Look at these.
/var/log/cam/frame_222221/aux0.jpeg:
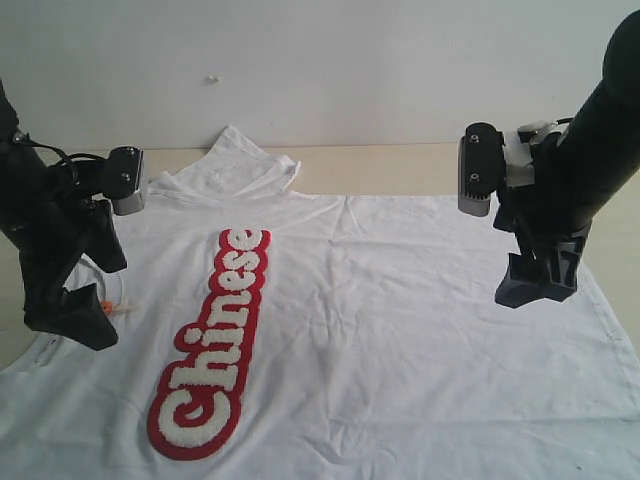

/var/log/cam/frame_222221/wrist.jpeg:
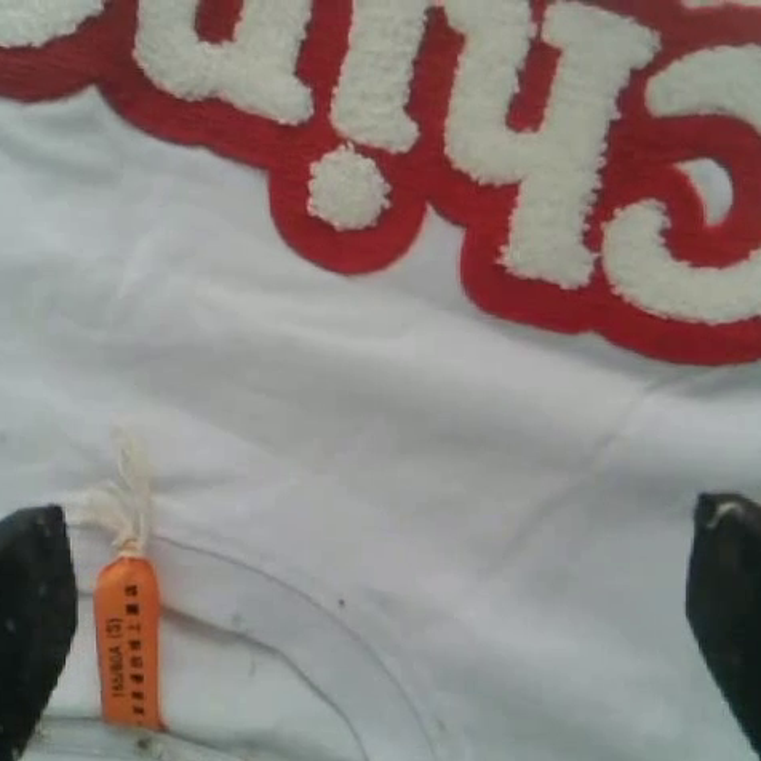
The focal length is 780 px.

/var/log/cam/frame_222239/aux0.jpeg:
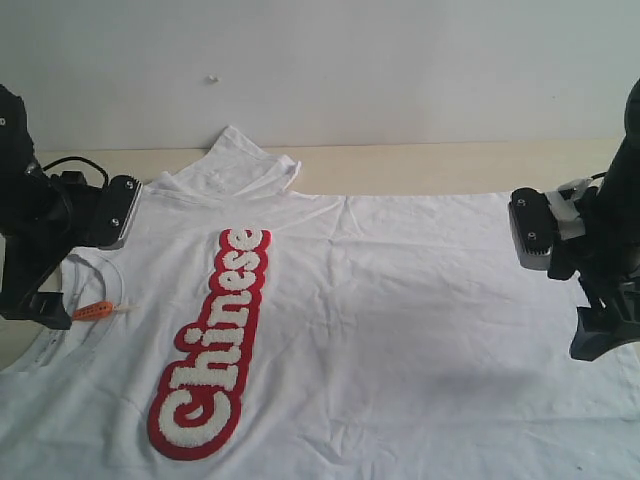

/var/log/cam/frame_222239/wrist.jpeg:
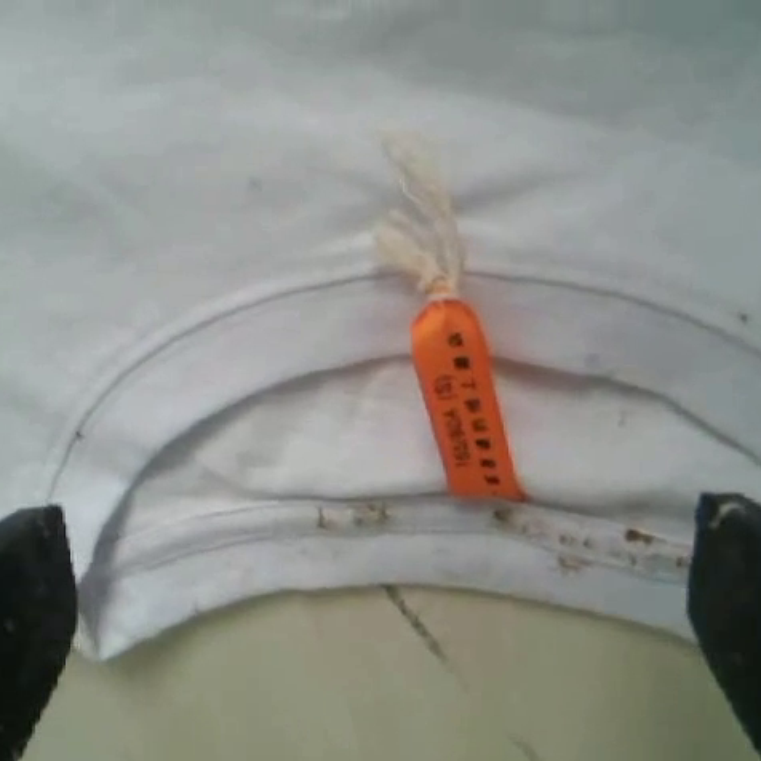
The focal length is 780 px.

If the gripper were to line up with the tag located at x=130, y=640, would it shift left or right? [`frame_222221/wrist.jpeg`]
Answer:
Left, that's it.
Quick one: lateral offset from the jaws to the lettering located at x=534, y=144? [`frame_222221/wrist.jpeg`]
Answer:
Close to 37 mm right.
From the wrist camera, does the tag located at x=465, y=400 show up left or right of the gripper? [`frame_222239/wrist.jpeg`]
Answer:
I'm going with right.
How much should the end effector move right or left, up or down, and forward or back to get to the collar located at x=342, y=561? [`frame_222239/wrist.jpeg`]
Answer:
8 mm left, 36 mm down and 49 mm forward in the hand's frame.
